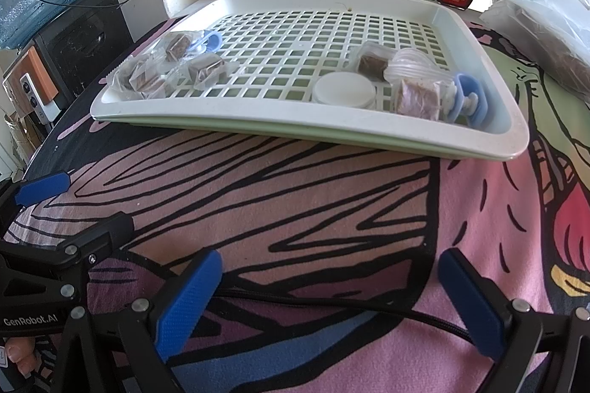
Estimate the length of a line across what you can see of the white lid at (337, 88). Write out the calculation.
Real size ≈ 3.7 cm
Edges: (314, 86), (375, 92)
Apparent size = √((375 - 314)² + (92 - 86)²) = 61 px
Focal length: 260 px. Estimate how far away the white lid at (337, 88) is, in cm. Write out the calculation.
Depth = focal length · real size / apparent size = 260 · 3.7 / 61 = 15.8 cm
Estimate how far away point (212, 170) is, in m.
0.145
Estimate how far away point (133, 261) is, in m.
0.108
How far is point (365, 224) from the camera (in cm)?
12.4
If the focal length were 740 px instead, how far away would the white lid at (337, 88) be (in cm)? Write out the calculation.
Depth = focal length · real size / apparent size = 740 · 3.7 / 61 = 44.9 cm
